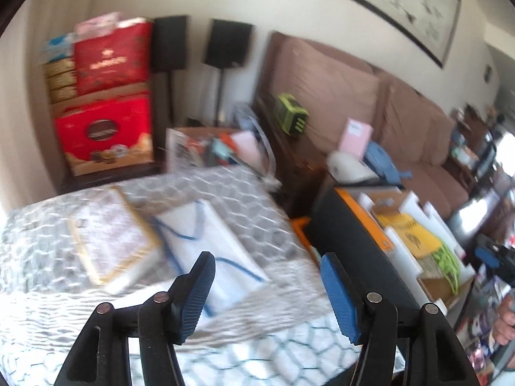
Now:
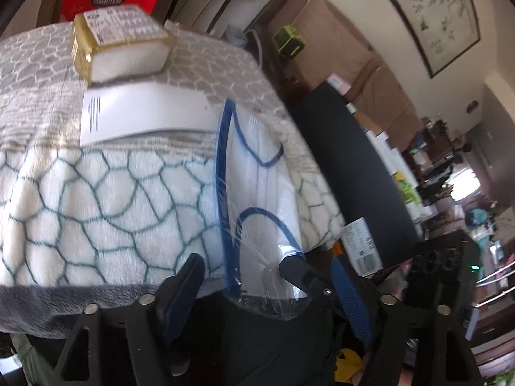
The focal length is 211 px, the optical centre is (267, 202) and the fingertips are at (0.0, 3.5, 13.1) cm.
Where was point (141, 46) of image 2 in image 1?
[133, 264]
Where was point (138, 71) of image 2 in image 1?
[144, 273]
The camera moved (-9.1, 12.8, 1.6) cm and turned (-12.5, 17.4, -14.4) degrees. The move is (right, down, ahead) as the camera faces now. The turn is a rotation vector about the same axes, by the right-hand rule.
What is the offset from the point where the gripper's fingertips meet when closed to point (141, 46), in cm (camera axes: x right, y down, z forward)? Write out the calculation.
In image 1: (133, 264)
Lens distortion: too large to triangulate
Estimated depth ≈ 12.2 cm
Right of the camera ≈ -11.1 cm
Down from the camera ≈ -13.8 cm
From the fingertips = (right, down, depth) - fingertips = (-11.1, -13.8, 12.2) - (0.0, 3.5, 13.1) = (-11.1, -17.3, -0.9) cm
Would the fingertips close on that exact spot? no
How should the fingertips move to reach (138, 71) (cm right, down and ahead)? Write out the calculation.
In image 1: (144, 273)
Lens distortion: too large to triangulate
Estimated depth ≈ 14.9 cm
Right of the camera ≈ -12.7 cm
Down from the camera ≈ -13.0 cm
From the fingertips = (right, down, depth) - fingertips = (-12.7, -13.0, 14.9) - (0.0, 3.5, 13.1) = (-12.7, -16.5, 1.8) cm
Would the fingertips close on that exact spot? no
